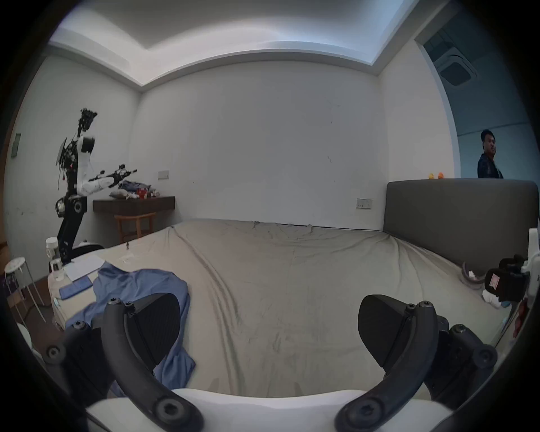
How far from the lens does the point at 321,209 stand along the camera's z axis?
4.741 ft

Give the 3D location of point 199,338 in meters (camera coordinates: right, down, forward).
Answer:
(-0.154, 0.266, 0.263)

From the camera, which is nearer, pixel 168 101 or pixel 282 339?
pixel 282 339

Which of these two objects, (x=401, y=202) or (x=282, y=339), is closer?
(x=282, y=339)

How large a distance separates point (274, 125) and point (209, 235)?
3.754 feet

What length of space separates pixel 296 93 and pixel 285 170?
838 millimetres

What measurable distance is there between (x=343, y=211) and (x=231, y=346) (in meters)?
1.440

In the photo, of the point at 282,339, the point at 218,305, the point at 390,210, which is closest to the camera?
the point at 282,339

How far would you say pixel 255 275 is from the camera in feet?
1.856

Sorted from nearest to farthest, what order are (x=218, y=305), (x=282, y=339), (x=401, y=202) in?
(x=282, y=339)
(x=218, y=305)
(x=401, y=202)

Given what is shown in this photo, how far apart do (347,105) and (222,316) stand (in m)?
1.886

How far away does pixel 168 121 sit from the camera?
4.694 ft

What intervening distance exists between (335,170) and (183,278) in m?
1.428

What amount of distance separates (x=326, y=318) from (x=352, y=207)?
51.02 inches

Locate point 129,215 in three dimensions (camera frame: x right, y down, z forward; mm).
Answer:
(-1201, -15, 1019)

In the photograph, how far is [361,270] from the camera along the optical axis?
0.590 metres

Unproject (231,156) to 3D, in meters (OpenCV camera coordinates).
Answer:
(-0.375, -0.584, 1.447)

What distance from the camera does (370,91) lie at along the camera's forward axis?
116.5cm

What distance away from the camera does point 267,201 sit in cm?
148.1

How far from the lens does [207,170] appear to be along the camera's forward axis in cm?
148.8

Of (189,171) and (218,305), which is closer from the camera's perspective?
(218,305)

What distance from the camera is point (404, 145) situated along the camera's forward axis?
101.9cm

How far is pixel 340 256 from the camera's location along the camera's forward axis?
0.755 meters
